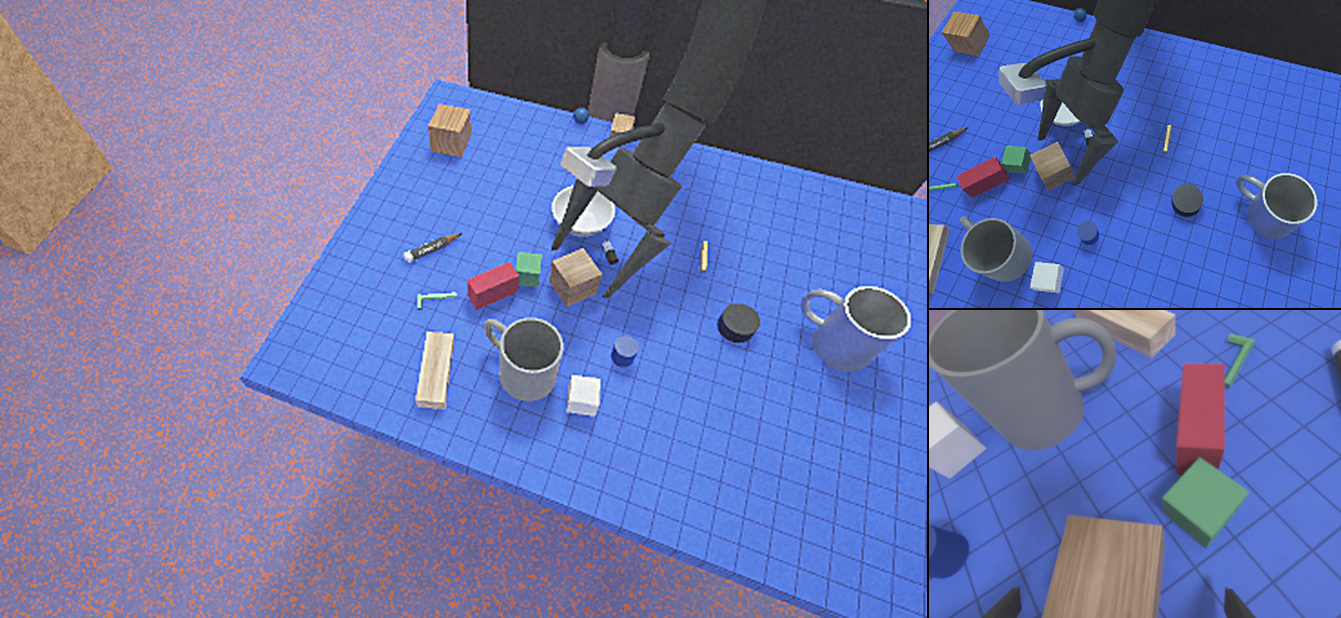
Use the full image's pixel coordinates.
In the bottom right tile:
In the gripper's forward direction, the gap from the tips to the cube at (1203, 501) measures 0.017 meters.
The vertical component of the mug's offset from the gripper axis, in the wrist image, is 0.111 meters up.
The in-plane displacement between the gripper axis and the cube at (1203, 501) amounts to 0.043 meters to the right and 0.047 meters up.
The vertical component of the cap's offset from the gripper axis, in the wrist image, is 0.009 meters up.
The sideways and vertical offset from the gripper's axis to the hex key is 0.090 meters to the right and 0.134 meters up.
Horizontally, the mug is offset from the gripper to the left.
